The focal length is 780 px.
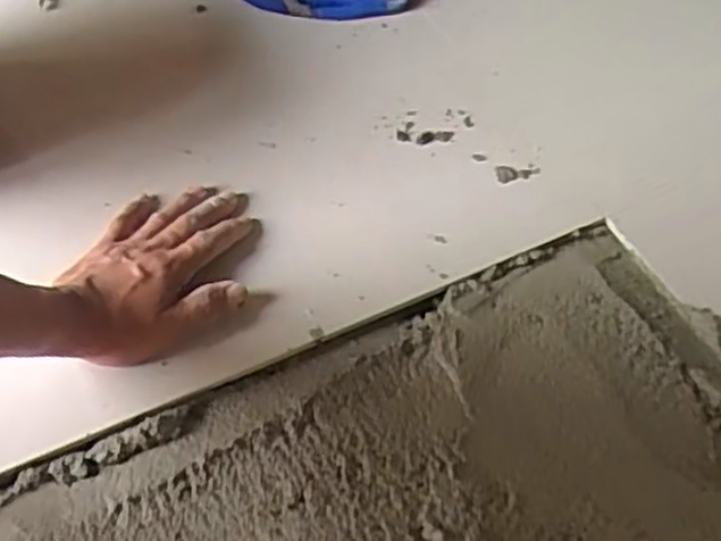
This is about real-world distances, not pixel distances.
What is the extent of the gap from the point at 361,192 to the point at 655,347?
0.233 meters

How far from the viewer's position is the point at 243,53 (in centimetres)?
72.8

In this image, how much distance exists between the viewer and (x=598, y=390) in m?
0.499

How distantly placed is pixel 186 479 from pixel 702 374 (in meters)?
0.328

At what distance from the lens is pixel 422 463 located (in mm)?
476

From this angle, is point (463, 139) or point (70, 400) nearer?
point (70, 400)

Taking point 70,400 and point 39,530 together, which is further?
point 70,400

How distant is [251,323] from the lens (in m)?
0.526

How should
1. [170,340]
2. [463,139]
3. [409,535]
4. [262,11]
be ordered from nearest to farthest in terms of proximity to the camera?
[409,535], [170,340], [463,139], [262,11]

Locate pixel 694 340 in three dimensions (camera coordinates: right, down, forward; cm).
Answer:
(21.7, 4.5, 51.9)

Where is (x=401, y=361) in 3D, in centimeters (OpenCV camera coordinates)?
(2.6, 5.9, 51.6)

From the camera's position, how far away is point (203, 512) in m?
0.464

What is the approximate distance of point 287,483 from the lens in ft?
1.544

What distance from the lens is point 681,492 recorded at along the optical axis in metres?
0.465

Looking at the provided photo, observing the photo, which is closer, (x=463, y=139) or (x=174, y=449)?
(x=174, y=449)

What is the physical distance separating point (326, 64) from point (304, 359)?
0.306m

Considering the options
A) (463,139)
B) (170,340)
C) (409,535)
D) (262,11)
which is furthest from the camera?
(262,11)

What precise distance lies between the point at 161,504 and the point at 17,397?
13.9 centimetres

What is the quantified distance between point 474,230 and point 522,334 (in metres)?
0.083

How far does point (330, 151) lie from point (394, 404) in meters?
0.226

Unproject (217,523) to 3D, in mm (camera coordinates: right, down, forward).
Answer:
(-83, 145, 459)

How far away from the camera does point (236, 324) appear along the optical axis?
20.52 inches

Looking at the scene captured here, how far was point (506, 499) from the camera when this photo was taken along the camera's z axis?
18.21 inches
